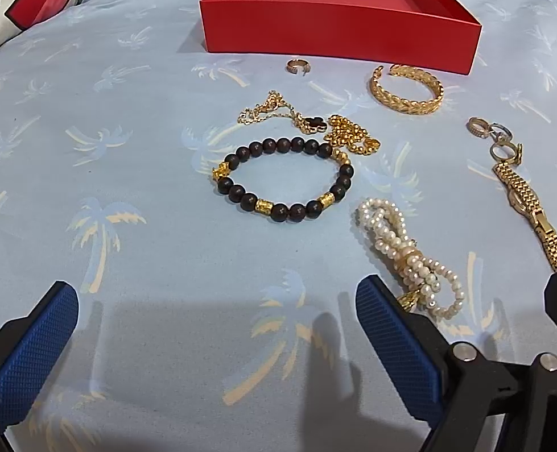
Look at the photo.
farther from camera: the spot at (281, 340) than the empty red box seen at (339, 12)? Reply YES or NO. NO
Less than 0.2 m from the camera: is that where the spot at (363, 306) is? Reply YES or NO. YES
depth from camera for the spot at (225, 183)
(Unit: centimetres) around 17.1 cm
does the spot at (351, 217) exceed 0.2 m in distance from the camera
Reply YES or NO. NO
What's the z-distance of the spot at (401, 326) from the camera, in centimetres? around 9.1 cm
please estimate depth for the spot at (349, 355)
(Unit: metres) around 0.128 m
